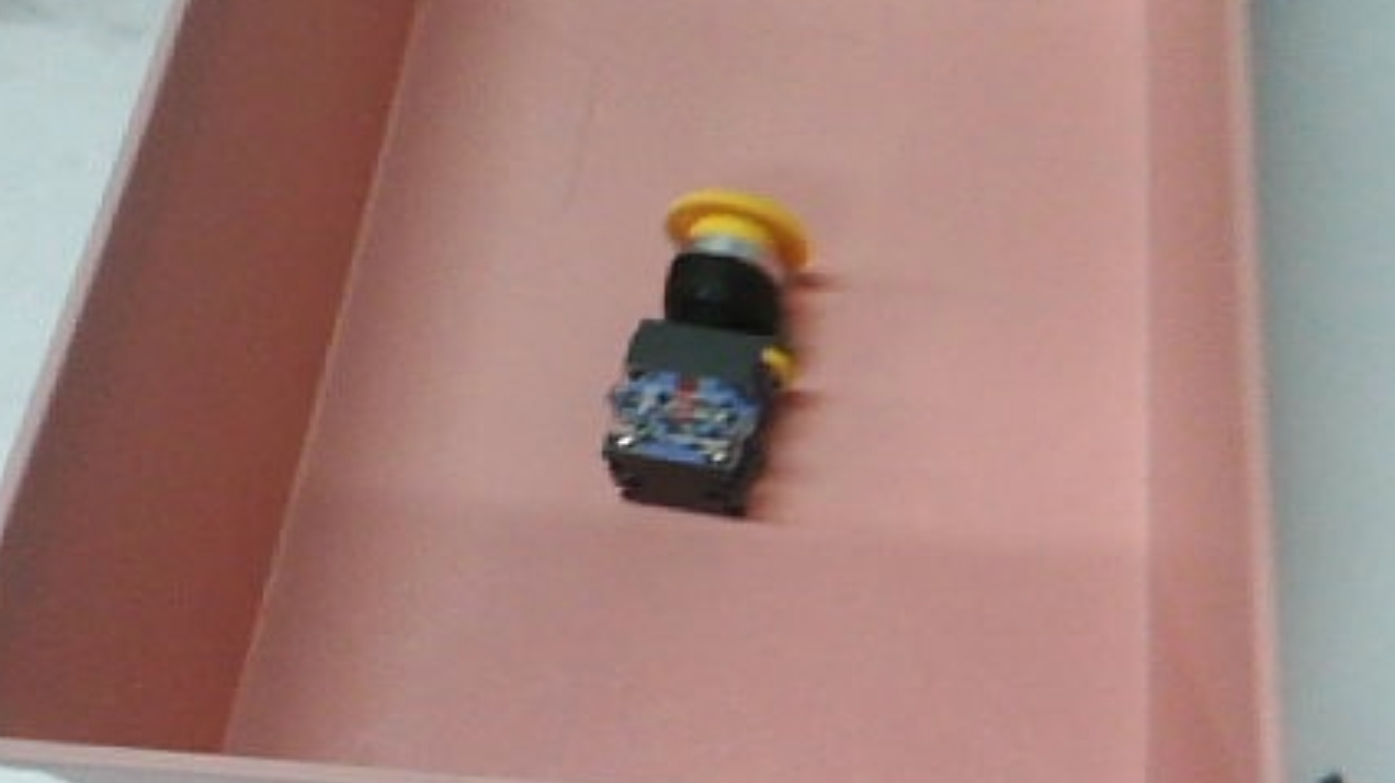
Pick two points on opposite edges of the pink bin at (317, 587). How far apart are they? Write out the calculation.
Actual size ≈ 23.6 cm
Edge pixels: (57, 345), (1258, 345)
Size in the image = 1258 − 57 = 1201 px
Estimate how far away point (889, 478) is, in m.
0.413
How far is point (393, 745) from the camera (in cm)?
38.6
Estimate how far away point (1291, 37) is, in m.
0.473
